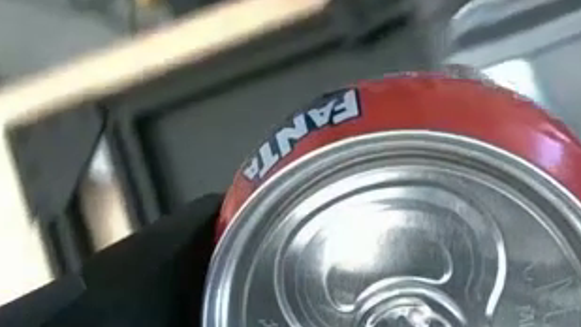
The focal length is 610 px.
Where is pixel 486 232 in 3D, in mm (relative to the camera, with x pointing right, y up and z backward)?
(23, -8, -70)

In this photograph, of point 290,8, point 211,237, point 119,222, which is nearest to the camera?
point 211,237

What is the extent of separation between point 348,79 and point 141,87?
122 millimetres

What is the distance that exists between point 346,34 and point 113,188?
165 mm

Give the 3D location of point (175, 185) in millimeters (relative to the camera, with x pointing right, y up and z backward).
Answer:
(-69, -13, -383)

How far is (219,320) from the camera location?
0.078m

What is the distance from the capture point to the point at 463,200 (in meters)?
0.070

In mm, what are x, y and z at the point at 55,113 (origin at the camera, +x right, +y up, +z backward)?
(-136, 30, -372)

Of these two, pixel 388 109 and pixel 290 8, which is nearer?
pixel 388 109

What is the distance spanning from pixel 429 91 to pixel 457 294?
26 mm

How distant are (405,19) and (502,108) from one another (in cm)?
27.0

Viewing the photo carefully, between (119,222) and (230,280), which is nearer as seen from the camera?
(230,280)

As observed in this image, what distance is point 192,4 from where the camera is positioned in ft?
2.152

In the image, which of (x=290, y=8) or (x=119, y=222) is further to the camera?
(x=119, y=222)

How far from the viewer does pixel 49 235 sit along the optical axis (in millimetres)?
377

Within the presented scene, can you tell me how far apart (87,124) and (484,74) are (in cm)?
22.9

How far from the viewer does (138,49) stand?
1.224ft

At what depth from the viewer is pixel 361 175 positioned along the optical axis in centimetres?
7.1

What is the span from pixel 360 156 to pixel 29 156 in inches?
13.59

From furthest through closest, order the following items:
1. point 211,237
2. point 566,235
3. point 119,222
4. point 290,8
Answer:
point 119,222 → point 290,8 → point 211,237 → point 566,235

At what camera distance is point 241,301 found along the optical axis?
0.253 feet

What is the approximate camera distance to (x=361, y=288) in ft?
0.239

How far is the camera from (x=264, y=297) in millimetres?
77
